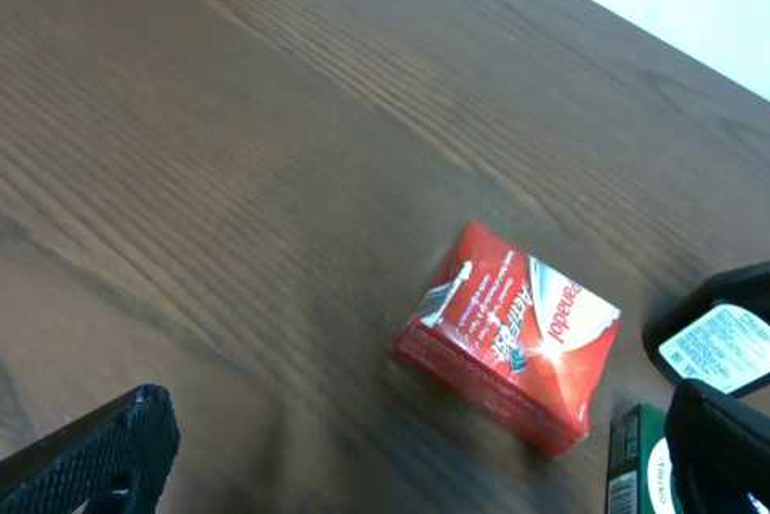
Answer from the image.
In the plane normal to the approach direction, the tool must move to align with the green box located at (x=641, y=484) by ninety-three millimetres to the right and one hundred nine millimetres down.
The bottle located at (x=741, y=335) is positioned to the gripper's right.
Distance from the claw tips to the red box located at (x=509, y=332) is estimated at one hundred thirty-two millimetres.
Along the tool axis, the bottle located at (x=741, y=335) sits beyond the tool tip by one hundred sixteen millimetres.
